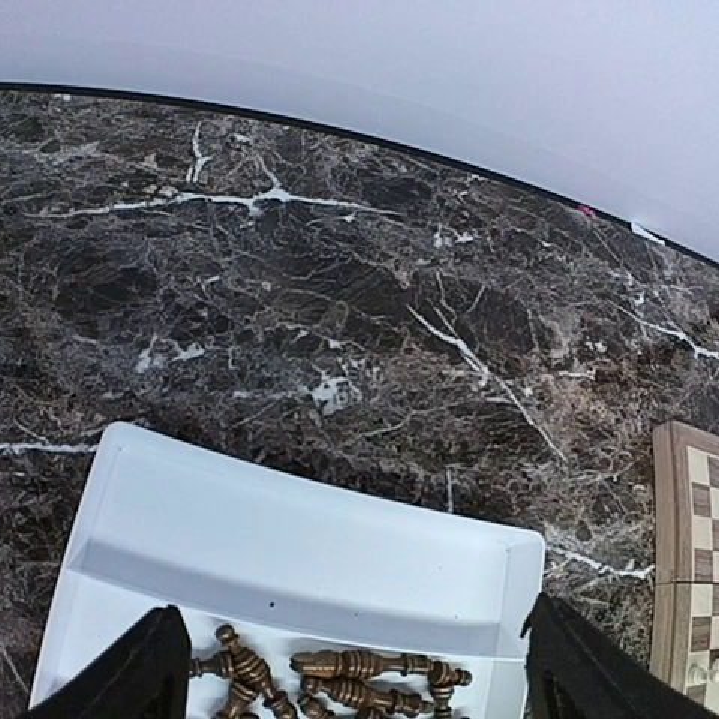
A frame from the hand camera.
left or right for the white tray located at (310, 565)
left

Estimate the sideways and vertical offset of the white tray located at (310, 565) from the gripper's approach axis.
24 millimeters left / 133 millimeters down

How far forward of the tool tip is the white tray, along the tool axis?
around 145 millimeters

